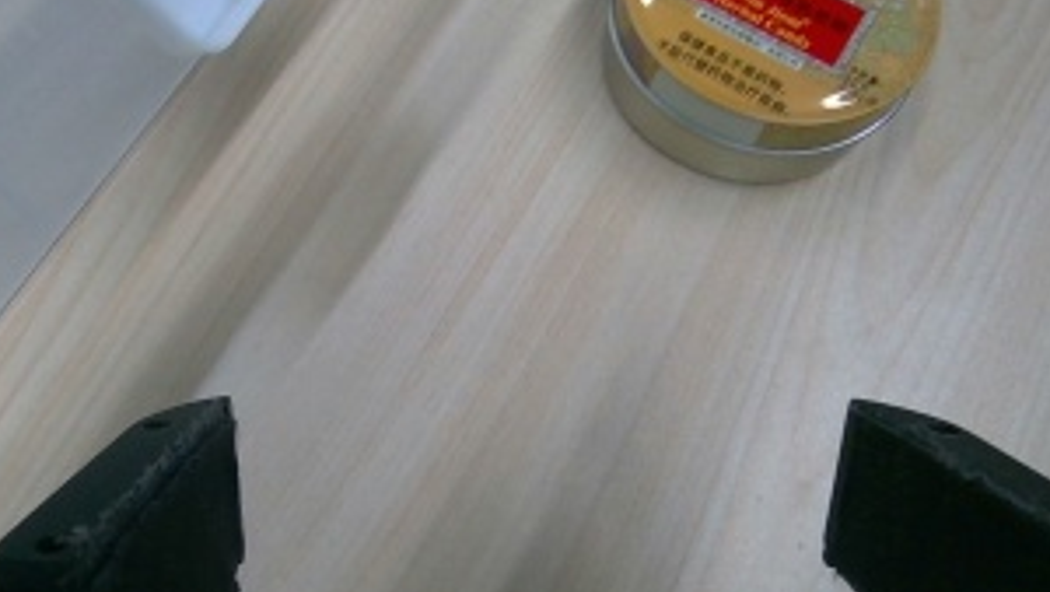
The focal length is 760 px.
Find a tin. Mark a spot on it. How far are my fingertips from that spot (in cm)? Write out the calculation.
Where the fingertips would meet: at (534, 443), depth ≈ 11.4 cm
Tin: at (775, 57), depth ≈ 15.7 cm
Ahead = object depth - fingertip depth = 15.7 - 11.4 = 4.3 cm
Right of the fingertips ≈ 5.4 cm
Down from the fingertips ≈ -7.7 cm
Straight-line distance = √(ahead² + right² + down²) = √(4.3² + 5.4² + (-7.7)²) = 10.3 cm
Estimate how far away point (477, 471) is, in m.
0.156
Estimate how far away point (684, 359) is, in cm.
16.4
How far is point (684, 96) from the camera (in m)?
0.157
